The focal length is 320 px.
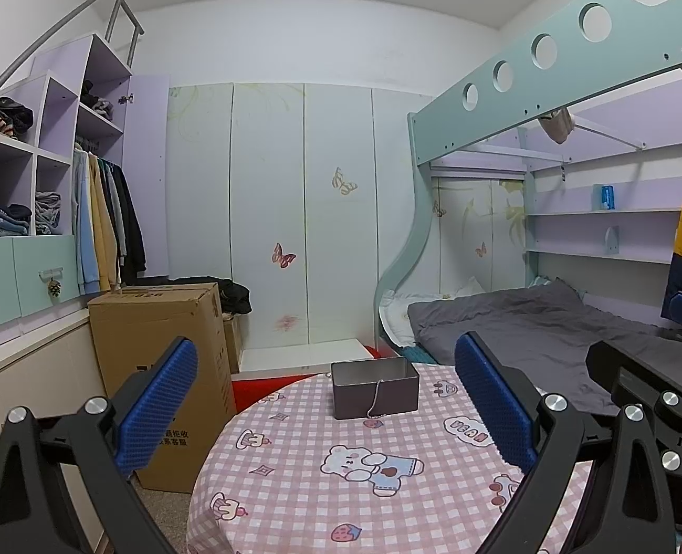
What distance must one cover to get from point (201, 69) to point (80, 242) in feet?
3.93

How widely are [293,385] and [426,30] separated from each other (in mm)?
2287

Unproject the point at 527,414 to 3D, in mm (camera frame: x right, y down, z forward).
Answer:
(48, 37, 69)

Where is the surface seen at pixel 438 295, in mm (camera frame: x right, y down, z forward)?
(578, 119, 1881)

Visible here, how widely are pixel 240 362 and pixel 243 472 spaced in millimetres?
1186

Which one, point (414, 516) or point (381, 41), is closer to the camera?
point (414, 516)

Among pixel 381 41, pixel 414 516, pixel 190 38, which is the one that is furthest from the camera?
pixel 381 41

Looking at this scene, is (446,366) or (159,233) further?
(159,233)

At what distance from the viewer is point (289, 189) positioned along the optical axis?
5.383 ft

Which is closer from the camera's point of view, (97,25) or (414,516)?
(414,516)

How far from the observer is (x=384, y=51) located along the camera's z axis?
1.67 m

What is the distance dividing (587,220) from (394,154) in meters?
1.23

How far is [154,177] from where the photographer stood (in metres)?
1.40

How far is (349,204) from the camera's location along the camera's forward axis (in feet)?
5.64

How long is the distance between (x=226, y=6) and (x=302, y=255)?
1.66m

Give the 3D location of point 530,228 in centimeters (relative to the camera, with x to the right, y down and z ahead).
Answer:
(132.3, -30.7, 197.2)

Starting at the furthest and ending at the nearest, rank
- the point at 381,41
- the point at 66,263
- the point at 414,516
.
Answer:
the point at 381,41 → the point at 66,263 → the point at 414,516

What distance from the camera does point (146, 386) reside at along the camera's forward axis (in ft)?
0.26

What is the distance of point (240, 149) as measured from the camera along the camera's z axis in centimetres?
155.3

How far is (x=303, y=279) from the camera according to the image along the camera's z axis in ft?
5.64

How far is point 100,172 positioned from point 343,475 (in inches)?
55.26

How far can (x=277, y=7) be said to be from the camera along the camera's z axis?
1479mm

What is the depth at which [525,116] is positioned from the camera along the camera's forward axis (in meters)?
0.86
